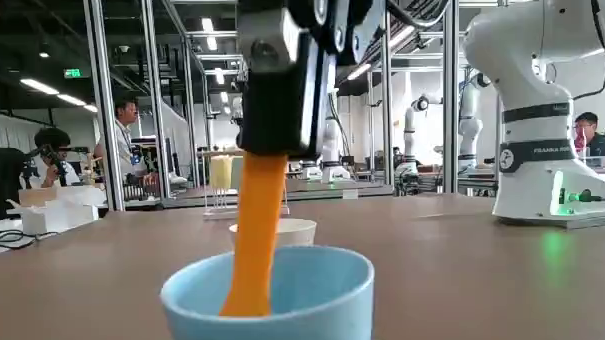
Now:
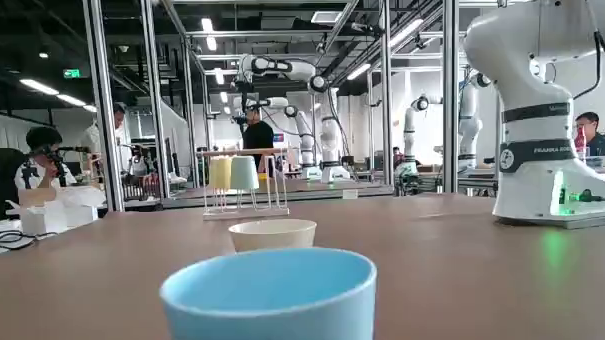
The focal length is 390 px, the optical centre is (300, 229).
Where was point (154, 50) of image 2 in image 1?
[155, 50]
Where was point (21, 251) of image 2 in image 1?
[22, 250]
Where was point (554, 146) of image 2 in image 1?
[554, 146]
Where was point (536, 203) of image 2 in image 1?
[536, 203]
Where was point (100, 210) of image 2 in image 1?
[101, 210]
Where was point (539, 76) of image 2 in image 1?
[540, 76]
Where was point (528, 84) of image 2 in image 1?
[529, 84]
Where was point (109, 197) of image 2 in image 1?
[110, 197]
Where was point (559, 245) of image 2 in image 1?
[559, 245]
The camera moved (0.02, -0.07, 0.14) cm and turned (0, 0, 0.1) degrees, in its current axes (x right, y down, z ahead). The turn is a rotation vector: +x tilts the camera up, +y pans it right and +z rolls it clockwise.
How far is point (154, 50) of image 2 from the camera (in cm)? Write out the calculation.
Same point in image 1: (155, 50)
Lens distortion: small
Without the rotation = (155, 50) rotated by (0, 0, -0.1) degrees = (155, 50)
Shift in x = 155 - 154 = 1 px, too small to triangulate
Depth ≈ 184.1 cm
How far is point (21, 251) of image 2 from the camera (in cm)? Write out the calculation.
Same point in image 1: (22, 250)
Lens distortion: small
Without the rotation = (22, 250) rotated by (0, 0, -0.1) degrees = (22, 250)
Shift in x = 22 - 21 = 1 px, too small to triangulate
Depth ≈ 69.2 cm
